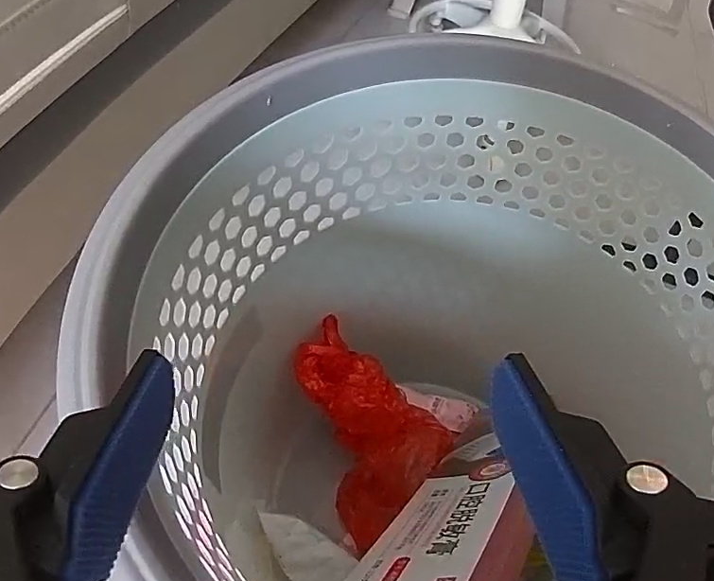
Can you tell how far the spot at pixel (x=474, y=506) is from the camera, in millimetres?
The spot at pixel (x=474, y=506) sits about 236 millimetres away.
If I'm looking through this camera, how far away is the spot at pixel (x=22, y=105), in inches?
About 12.4 inches.
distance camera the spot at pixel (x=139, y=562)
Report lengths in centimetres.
Approximately 10.4 centimetres.
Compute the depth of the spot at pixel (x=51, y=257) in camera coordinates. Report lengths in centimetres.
That's 46.8 centimetres.
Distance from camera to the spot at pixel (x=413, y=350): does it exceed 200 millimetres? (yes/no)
Yes.
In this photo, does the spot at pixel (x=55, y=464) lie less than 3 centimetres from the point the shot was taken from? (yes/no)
No.
